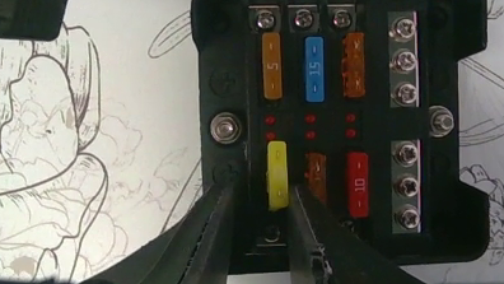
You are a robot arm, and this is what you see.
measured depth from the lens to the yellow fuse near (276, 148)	15 cm
